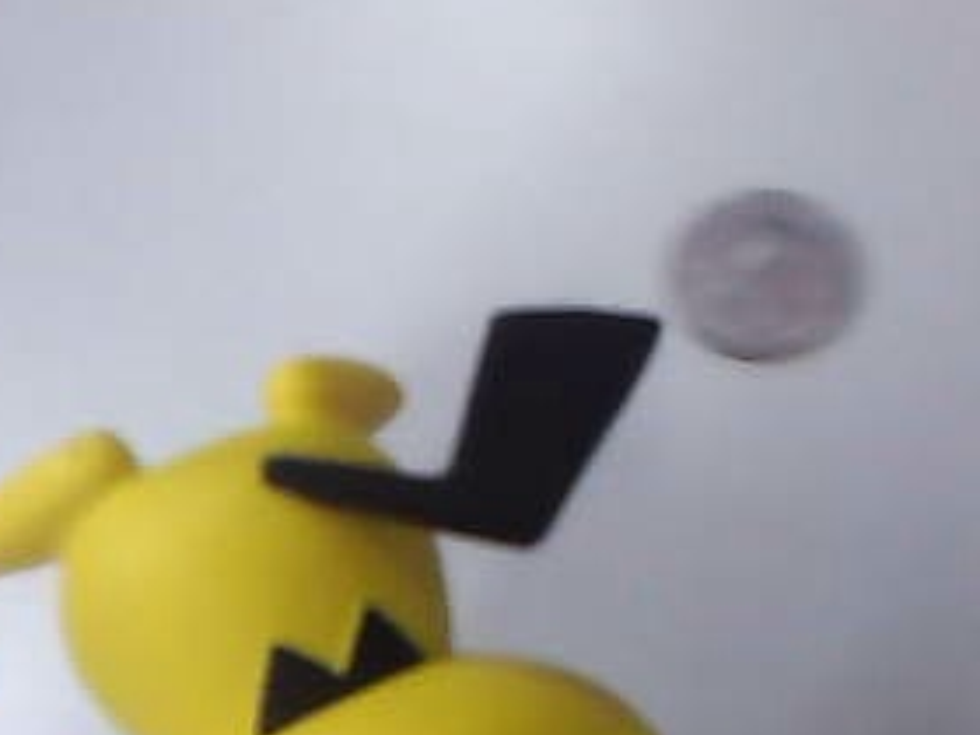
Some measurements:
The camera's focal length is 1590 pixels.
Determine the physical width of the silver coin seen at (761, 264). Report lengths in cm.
1.9 cm.
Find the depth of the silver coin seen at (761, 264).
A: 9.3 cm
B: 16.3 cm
B
